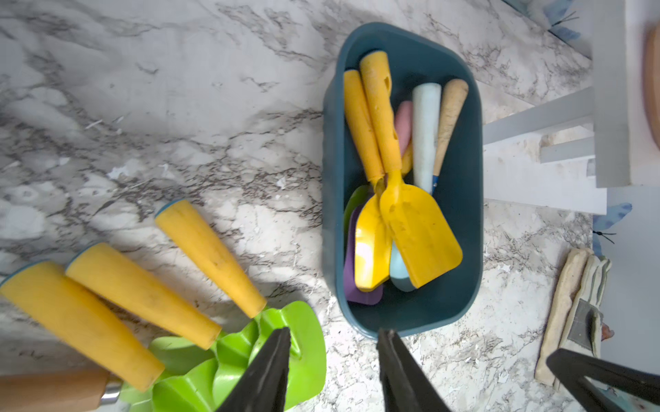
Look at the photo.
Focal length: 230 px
How far would my fingertips travel in a straight line to get to the yellow shovel at (429, 248)? Give it in centimetres. A rough figure will do.
It's 15 centimeters.
How far forward, along the gripper's axis, is the dark teal plastic storage box at (422, 62) from the tips of the jaws? Give it in centimetres. A rough figure will do.
About 20 centimeters, forward only.
Determine whether the brown wooden handle at (60, 391) is within 8 centimeters of the end-effector fingertips. True or false?
False.
Tell me the sideways distance I'd have to cover to line up with the dark teal plastic storage box at (422, 62). Give it in centimetres. A rough figure will do.
Around 9 centimeters to the right.
in gripper-cam coordinates, is the dark teal plastic storage box at (422, 62) an up move or a down move?
Looks like up.
